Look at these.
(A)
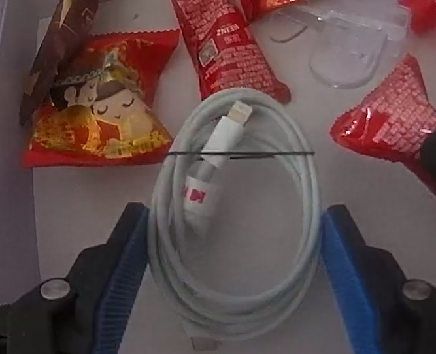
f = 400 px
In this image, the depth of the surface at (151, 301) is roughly 137 millimetres.
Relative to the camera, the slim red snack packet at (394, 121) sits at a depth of 108 millimetres.
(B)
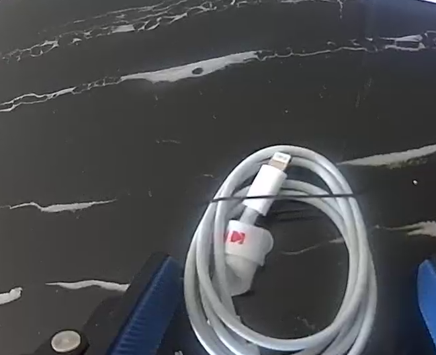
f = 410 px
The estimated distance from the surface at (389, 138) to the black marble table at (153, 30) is 117 millimetres.
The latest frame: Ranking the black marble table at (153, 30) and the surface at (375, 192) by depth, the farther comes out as the black marble table at (153, 30).
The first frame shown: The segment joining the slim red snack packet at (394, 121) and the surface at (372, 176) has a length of 40 millimetres.
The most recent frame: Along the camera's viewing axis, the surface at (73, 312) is 130 millimetres out.
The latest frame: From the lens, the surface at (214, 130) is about 153 millimetres away.
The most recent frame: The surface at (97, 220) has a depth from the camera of 144 millimetres.
